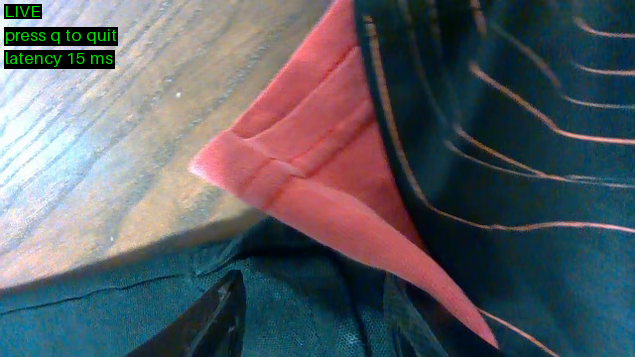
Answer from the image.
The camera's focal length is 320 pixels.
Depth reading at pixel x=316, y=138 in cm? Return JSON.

{"estimate_cm": 9.9}

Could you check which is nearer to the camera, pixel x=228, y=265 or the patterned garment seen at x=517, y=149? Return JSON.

{"estimate": "patterned garment seen at x=517, y=149"}

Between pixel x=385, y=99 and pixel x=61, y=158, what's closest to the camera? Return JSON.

{"estimate": "pixel x=385, y=99"}

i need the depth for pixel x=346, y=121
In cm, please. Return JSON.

{"estimate_cm": 9.7}

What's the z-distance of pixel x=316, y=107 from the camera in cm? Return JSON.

{"estimate_cm": 9.9}

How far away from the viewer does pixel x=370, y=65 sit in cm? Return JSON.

{"estimate_cm": 9.2}

